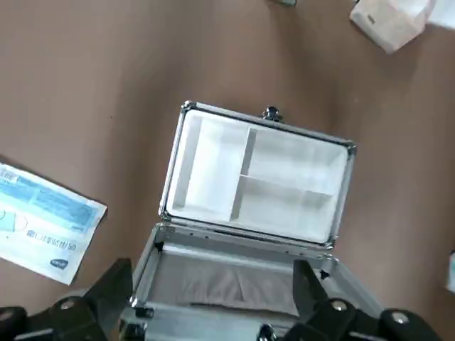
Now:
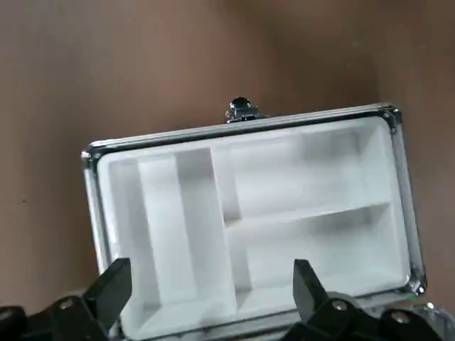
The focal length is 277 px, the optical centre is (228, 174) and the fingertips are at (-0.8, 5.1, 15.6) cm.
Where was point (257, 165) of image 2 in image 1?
[270, 148]
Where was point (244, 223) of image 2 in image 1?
[249, 176]
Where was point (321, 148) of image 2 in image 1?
[309, 153]
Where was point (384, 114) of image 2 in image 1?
[348, 146]
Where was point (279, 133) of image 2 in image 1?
[290, 135]
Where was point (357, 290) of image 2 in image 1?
[297, 235]
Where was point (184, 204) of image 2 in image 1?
[218, 154]
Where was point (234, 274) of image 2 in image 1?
[233, 203]
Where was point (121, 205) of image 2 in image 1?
[187, 141]
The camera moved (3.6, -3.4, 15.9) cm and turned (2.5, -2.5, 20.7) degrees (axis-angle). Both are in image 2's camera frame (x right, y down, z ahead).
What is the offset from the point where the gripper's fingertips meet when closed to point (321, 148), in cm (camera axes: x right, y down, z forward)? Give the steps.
In image 1: (309, 153)
Lens distortion: small
Corrected for the turn = (309, 153) rotated by (-2.5, 2.5, -20.7) degrees = (311, 135)
Shift in y = 135 - 148 = -13 px
Pixels from centre = 135 - 174 = -39 px
Depth = (focal length × move down - pixels from centre × move ahead) / shift = (277 × (-3.4) - (-39) × 15.9) / (-13) = (-941.8 - (-620.1)) / (-13) = -321.7 / (-13) = 24.7 cm
Right of the camera = (x - centre x) × depth / focal length = (321 - 228) × 24.7 / 277 = 8.3 cm
Down from the camera = (y - centre y) × depth / focal length = (148 - 174) × 24.7 / 277 = -2.3 cm
From the fingertips = (right, down, depth) - fingertips = (8.3, -2.3, 24.7) - (-0.8, 5.1, 15.6) = (9.1, -7.4, 9.1) cm
Between the fingers? no
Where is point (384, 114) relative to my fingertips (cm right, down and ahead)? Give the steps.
In image 1: (348, 146)
Lens distortion: small
Corrected for the turn = (348, 146) rotated by (-2.5, 2.5, -20.7) degrees = (346, 114)
Shift in x = 346 - 384 = -38 px
Pixels from centre = 346 - 228 = 118 px
Depth = (focal length × move right - pixels from centre × move ahead) / shift = (277 × 3.6 - 118 × 15.9) / (-38) = (997.2 - 1876.2) / (-38) = -879 / (-38) = 23.1 cm
Right of the camera ≈ 13.1 cm
Down from the camera ≈ -5.1 cm
From the fingertips = (right, down, depth) - fingertips = (13.1, -5.1, 23.1) - (-0.8, 5.1, 15.6) = (13.9, -10.2, 7.5) cm
Between the fingers? no
